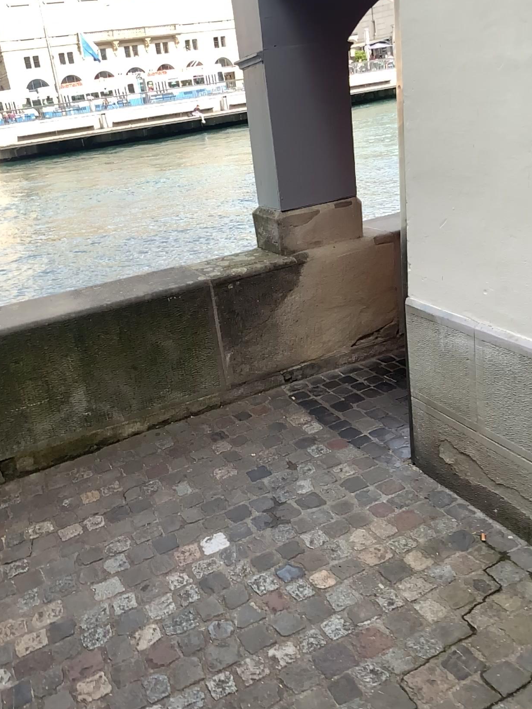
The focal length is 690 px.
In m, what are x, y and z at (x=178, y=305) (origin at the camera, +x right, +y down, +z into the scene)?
(-0.43, -0.24, 3.35)

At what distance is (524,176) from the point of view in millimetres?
1877

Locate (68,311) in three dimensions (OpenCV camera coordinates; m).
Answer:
(-0.92, -0.20, 3.18)

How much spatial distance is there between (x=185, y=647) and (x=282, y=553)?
50cm

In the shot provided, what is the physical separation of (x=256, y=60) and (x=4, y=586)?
8.35ft

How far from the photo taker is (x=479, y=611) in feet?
6.69

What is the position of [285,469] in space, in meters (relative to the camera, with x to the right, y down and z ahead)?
(0.08, 0.49, 2.94)

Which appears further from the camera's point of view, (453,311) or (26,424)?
(26,424)

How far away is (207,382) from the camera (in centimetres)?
354

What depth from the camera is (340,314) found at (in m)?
3.77

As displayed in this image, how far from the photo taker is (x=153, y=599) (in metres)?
2.29

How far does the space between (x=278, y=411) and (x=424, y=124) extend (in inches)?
65.2

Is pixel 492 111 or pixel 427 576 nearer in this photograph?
pixel 492 111

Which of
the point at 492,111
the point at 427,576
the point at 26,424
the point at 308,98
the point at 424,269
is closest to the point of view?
the point at 492,111

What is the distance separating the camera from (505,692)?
1.77 meters

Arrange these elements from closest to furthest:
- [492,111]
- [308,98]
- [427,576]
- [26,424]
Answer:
[492,111], [427,576], [26,424], [308,98]

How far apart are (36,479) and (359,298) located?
191cm

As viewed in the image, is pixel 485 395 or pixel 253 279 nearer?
pixel 485 395

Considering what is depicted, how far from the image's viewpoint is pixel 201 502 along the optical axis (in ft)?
9.20

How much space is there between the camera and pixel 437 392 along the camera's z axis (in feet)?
8.17

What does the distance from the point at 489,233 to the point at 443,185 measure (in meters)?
0.25

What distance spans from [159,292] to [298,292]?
0.75 metres

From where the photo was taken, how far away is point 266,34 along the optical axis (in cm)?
322
